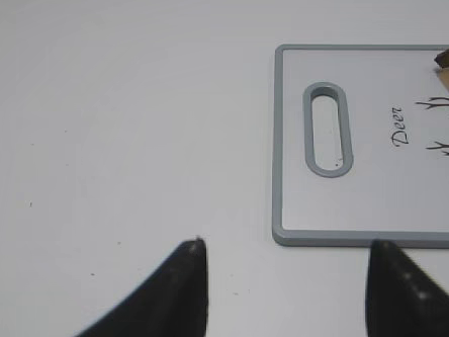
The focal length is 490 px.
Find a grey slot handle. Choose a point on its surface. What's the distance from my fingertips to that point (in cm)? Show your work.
Where the fingertips would meet: pixel (287, 278), depth ≈ 12.0 cm
Grey slot handle: pixel (317, 89), depth ≈ 47.4 cm
Ahead = object depth - fingertip depth = 47.4 - 12.0 = 35.4 cm
Right of the fingertips ≈ 3.5 cm
Down from the fingertips ≈ -8.5 cm
Distance = √(ahead² + right² + down²) = √(35.4² + 3.5² + (-8.5)²) = 36.6 cm
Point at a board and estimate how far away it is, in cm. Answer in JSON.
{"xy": [424, 177], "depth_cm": 40.7}
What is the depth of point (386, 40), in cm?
52.8
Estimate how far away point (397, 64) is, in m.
0.498
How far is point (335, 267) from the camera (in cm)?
36.2
